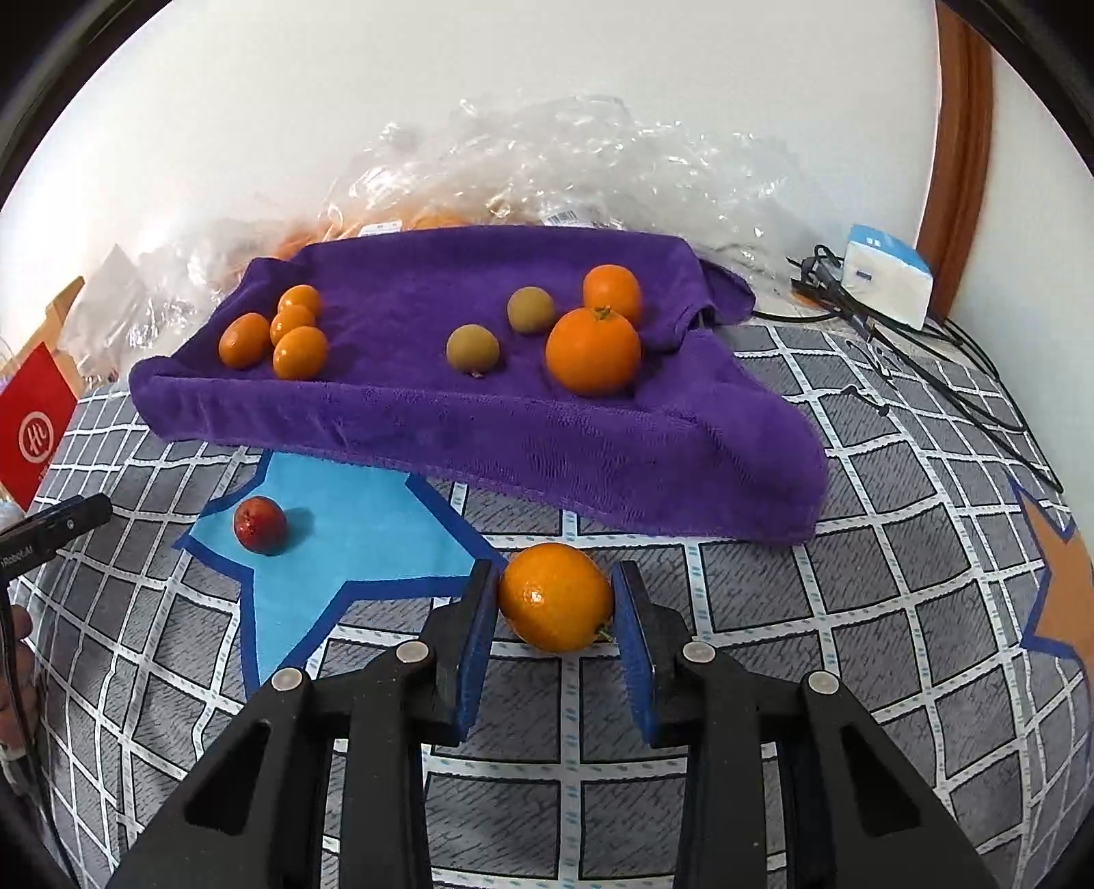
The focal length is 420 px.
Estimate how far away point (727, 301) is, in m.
0.26
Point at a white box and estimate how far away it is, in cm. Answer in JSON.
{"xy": [886, 273], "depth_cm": 25.3}
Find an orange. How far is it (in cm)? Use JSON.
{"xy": [554, 595], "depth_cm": 10.2}
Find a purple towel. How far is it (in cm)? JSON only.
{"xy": [491, 423], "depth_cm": 14.1}
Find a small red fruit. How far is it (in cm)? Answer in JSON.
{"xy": [258, 524], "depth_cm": 13.4}
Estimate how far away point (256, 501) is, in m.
0.14
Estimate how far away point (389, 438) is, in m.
0.16
